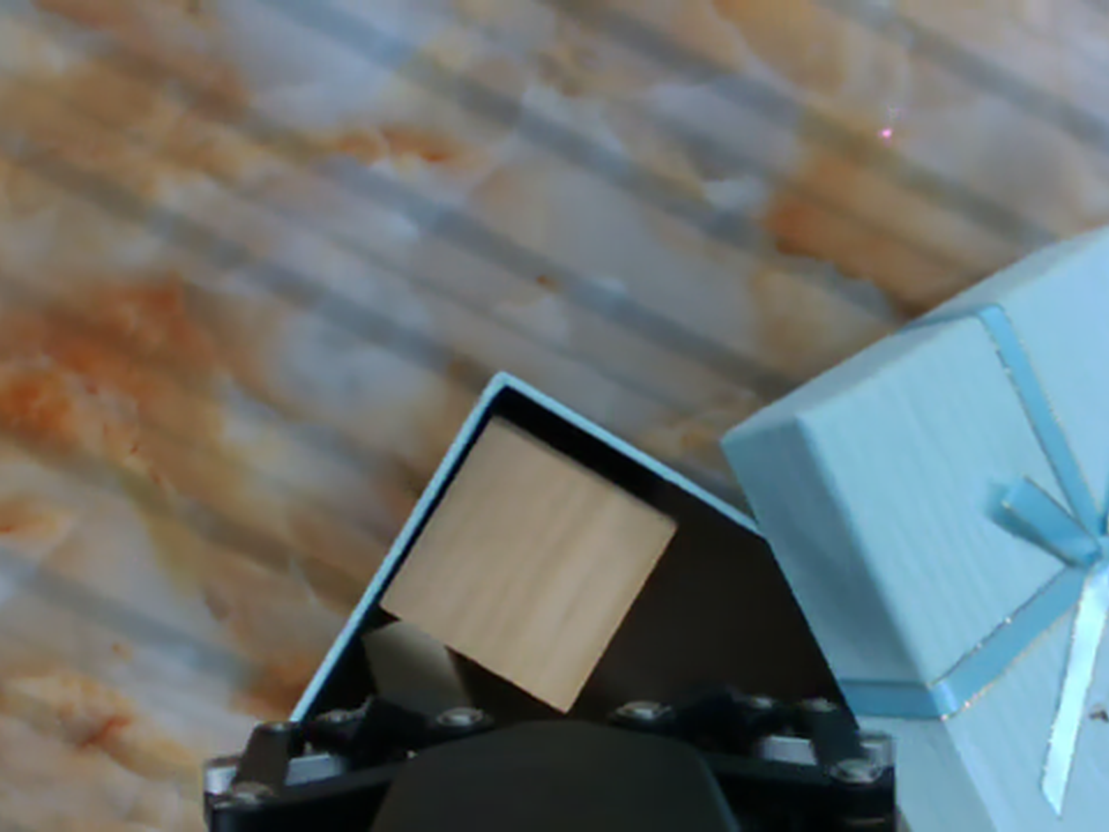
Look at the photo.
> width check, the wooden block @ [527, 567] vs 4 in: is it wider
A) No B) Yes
A) No
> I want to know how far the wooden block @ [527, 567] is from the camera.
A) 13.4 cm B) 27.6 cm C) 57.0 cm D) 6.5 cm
B) 27.6 cm
